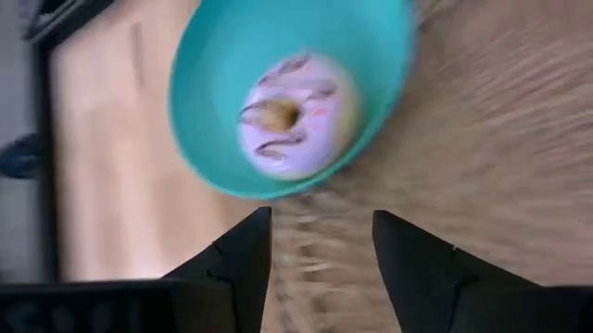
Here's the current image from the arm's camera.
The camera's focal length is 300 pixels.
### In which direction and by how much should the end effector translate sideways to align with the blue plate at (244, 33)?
0.057 m to the left

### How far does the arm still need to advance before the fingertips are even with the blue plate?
0.178 m

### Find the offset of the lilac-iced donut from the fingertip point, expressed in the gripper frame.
0.010 m to the left, 0.026 m up, 0.082 m forward

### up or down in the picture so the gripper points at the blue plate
up

